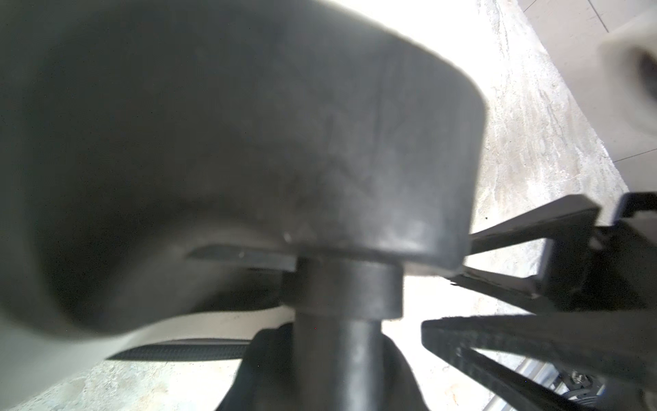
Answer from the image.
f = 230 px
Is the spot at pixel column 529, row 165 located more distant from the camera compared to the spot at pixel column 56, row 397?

Yes

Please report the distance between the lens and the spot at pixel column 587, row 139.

40.5 cm

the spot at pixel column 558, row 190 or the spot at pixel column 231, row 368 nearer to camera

The spot at pixel column 231, row 368

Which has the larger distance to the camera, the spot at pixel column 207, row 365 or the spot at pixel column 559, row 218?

The spot at pixel column 207, row 365

